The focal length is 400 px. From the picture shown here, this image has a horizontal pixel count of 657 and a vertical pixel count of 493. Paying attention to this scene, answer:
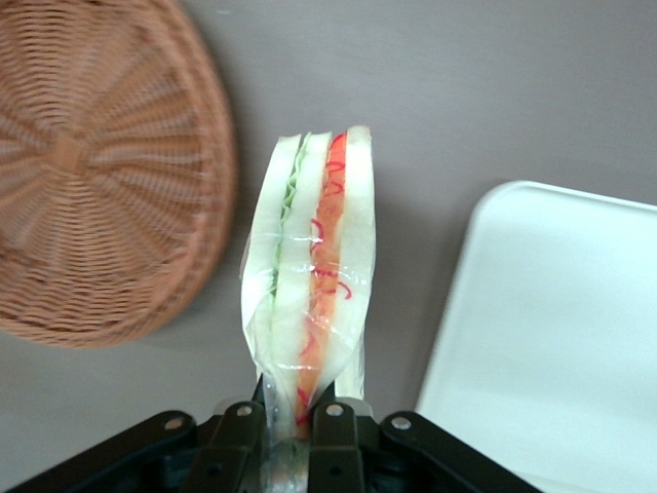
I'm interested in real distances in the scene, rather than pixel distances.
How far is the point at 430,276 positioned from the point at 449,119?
0.389 feet

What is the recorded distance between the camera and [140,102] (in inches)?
11.48

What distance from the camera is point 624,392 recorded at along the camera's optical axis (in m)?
0.32

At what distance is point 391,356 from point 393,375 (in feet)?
0.06

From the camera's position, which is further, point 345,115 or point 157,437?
point 345,115

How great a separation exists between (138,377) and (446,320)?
0.949 feet

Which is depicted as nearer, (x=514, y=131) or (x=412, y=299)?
(x=514, y=131)

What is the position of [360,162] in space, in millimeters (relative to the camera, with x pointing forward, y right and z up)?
(171, 13, 38)

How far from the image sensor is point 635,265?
292 millimetres

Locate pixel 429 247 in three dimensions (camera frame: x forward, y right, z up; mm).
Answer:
(309, 76, 4)

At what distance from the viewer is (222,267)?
0.33 metres

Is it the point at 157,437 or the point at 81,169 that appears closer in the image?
the point at 157,437

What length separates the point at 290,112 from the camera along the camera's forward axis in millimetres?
294

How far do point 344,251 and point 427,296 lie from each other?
0.19 m

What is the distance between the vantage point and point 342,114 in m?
0.29

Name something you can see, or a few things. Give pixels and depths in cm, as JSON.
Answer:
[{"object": "tray", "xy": [554, 339], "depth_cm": 31.4}, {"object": "basket", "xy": [92, 174], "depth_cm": 31.2}, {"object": "sandwich", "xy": [313, 277], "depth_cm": 14.2}]

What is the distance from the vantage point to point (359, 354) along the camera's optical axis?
0.527 ft

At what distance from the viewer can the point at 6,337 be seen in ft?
1.26
